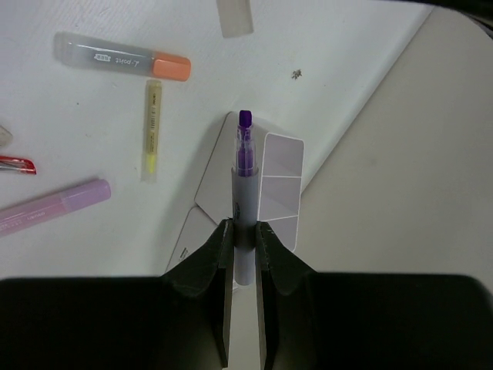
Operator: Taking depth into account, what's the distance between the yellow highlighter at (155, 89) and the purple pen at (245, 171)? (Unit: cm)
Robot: 22.2 centimeters
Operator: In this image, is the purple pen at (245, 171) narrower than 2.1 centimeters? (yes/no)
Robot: yes
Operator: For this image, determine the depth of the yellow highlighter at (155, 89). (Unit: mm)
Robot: 300 millimeters
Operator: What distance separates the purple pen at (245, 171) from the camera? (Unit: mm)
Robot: 117 millimeters
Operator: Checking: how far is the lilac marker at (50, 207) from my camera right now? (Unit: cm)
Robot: 28.2 centimeters
